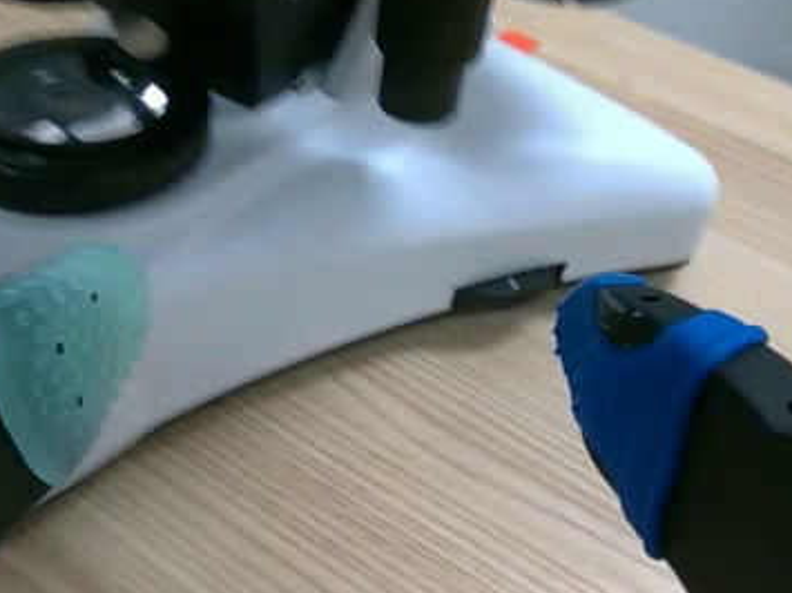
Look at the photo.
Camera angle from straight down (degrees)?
47 degrees.
